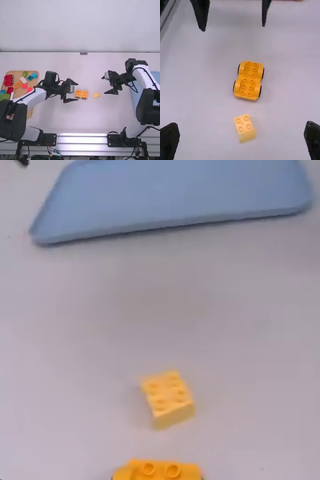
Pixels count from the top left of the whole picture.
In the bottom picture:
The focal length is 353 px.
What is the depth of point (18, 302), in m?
0.40
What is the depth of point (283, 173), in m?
0.49
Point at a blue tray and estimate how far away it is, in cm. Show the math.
Location: (178, 193)
Endpoints: (44, 203), (304, 170)
Size in the image = √((304 - 44)² + (203 - 170)²) = 262 px
True size ≈ 38.6 cm
Depth = focal length · true size / size in the image = 353 · 38.6 / 262 = 52.0 cm
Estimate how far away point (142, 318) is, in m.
0.36
